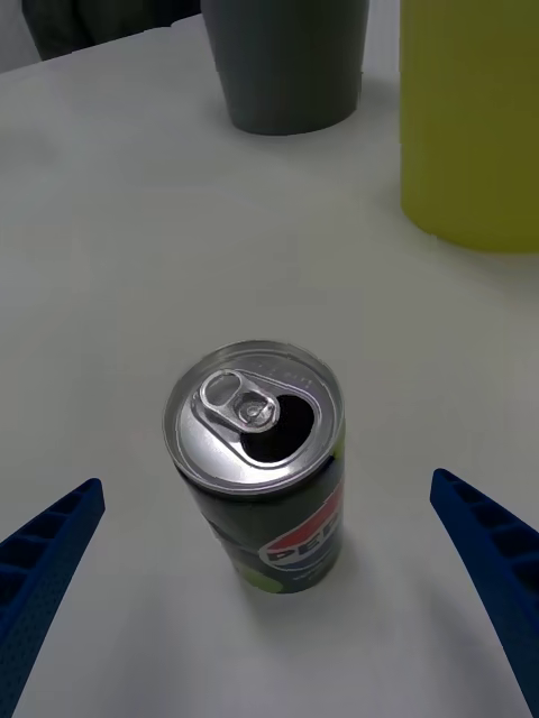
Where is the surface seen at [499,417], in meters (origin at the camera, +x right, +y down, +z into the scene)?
(0.122, 0.029, 0.229)

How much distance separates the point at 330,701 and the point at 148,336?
8.67 inches

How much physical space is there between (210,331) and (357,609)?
182mm

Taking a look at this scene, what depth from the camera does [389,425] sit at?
0.23m

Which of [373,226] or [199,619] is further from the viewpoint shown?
[373,226]

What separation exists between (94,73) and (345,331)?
0.74m

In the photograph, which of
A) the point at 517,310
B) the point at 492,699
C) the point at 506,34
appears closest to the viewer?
the point at 492,699

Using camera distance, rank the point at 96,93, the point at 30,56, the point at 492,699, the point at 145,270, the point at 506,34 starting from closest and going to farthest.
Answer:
the point at 492,699 → the point at 506,34 → the point at 145,270 → the point at 96,93 → the point at 30,56

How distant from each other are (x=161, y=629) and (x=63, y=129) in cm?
61.4

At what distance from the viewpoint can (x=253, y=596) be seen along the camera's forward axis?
0.18 metres

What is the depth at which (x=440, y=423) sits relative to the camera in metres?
0.23

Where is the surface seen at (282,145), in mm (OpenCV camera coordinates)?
(19, -235, 475)

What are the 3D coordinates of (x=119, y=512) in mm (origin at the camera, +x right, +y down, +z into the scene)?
(-70, 73, 213)

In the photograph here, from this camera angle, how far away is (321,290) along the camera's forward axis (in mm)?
310

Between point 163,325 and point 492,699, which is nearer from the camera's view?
point 492,699

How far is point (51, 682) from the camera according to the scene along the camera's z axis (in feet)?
0.56

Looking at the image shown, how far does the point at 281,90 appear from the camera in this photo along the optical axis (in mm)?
453

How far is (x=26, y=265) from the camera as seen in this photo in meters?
0.36

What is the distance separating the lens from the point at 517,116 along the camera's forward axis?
9.59 inches

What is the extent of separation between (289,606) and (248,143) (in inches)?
18.27

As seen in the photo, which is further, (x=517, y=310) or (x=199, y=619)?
(x=517, y=310)

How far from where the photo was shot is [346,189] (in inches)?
15.73

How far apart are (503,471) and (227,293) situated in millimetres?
204
